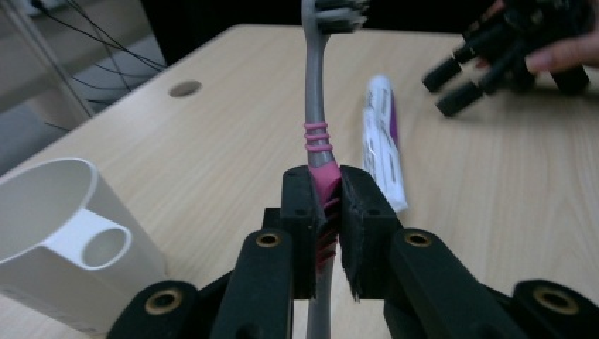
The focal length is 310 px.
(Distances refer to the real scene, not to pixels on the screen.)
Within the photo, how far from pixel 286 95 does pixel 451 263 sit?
366 millimetres

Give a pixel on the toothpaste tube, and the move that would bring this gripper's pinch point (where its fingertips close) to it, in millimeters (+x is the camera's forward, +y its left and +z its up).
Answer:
(382,141), offset (154, -62, 32)

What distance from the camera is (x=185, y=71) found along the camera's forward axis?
0.507 m

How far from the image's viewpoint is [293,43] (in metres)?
0.532

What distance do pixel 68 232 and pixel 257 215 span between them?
14.0 centimetres

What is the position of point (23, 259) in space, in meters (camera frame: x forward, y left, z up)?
(0.140, 0.127, -0.041)

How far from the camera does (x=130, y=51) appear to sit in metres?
1.677

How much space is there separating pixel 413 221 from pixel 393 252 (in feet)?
0.600

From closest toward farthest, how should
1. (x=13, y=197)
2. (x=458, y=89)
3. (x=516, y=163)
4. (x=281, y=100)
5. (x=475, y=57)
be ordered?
1. (x=13, y=197)
2. (x=516, y=163)
3. (x=458, y=89)
4. (x=475, y=57)
5. (x=281, y=100)

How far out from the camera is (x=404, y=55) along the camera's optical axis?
0.445m

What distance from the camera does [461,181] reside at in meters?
0.263

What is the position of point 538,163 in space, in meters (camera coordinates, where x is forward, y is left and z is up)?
(0.268, -0.211, 0.006)

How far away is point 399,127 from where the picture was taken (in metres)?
0.327

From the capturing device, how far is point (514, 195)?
9.65 inches

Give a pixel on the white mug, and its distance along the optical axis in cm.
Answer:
(62, 233), 14.2 cm

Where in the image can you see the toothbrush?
[321, 141]

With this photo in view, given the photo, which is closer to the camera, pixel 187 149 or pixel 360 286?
pixel 360 286

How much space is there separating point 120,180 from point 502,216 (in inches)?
13.96

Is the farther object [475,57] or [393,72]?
[393,72]

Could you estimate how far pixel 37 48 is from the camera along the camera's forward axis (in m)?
1.314
